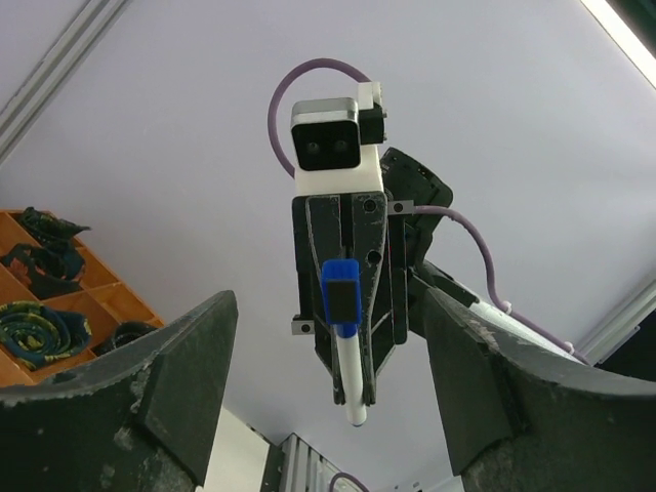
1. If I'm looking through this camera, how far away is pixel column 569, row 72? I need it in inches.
26.7
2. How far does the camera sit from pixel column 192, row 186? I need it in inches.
27.4
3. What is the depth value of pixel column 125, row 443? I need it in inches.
2.7
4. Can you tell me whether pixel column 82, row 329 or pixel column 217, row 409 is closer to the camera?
pixel column 217, row 409
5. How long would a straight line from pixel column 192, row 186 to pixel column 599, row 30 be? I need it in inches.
29.3
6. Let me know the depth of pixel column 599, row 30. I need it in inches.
26.4
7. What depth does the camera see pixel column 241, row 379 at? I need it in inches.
29.6
